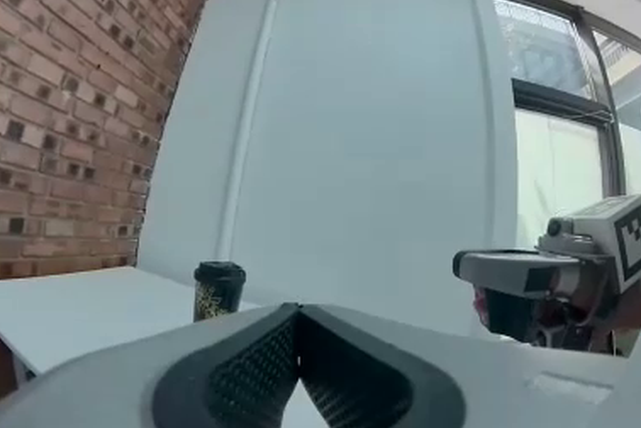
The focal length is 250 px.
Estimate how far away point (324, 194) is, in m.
0.842
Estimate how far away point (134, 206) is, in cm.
91.8
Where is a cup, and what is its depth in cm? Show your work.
Position in the image: (219, 291)
Opposite edges: (195, 291), (243, 291)
Apparent size = 243 - 195 = 48 px
True size ≈ 7.7 cm
Depth = focal length × true size / apparent size = 250 × 7.7 / 48 = 40.1 cm
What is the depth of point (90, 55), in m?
0.616
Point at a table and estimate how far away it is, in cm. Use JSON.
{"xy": [72, 311], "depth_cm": 42.7}
